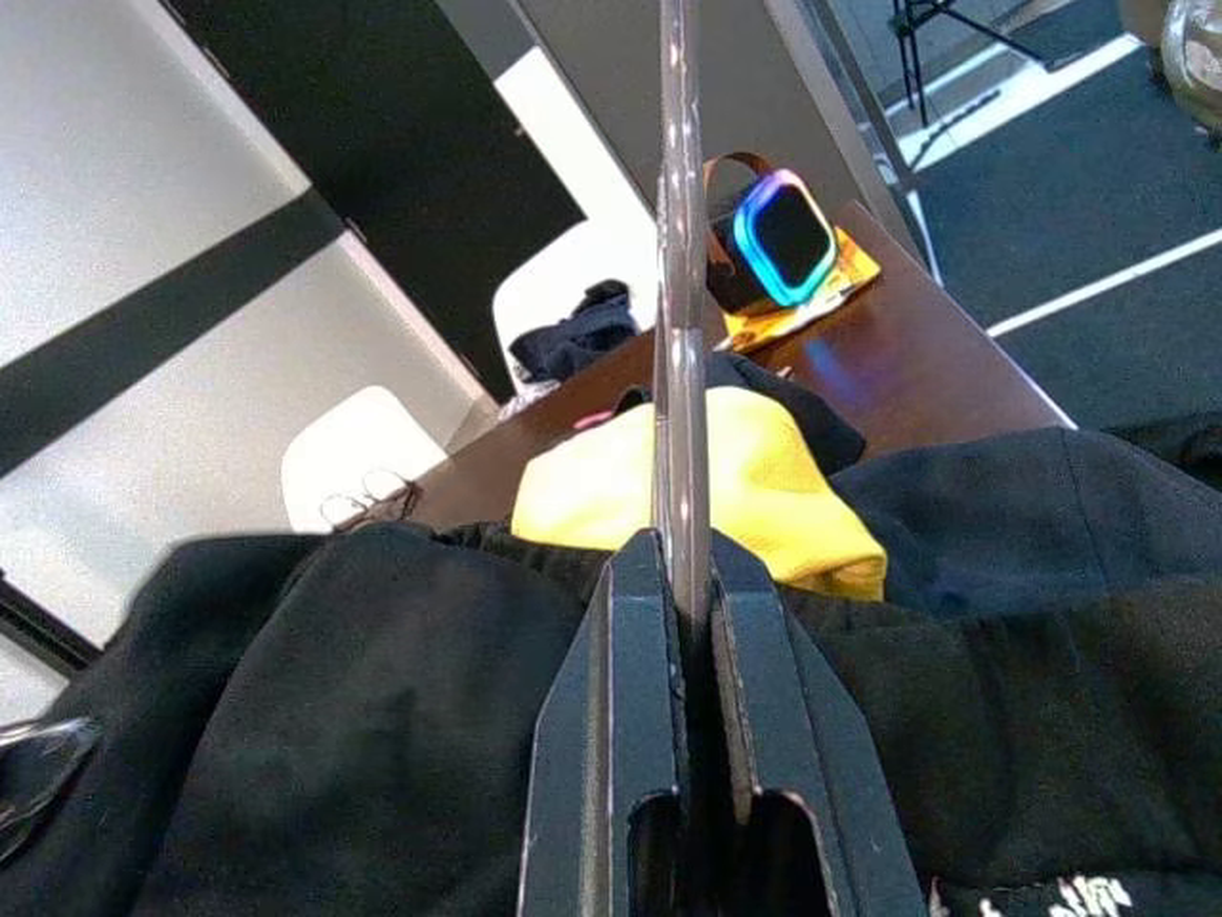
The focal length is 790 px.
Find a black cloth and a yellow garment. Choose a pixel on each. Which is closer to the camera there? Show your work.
Black cloth: at (562, 348), depth ~ 104.4 cm
Yellow garment: at (583, 495), depth ~ 22.7 cm
Comparison: 22.7 < 104.4
Answer: yellow garment
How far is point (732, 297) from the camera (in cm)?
57.6
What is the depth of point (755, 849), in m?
0.068
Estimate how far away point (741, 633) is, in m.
0.080
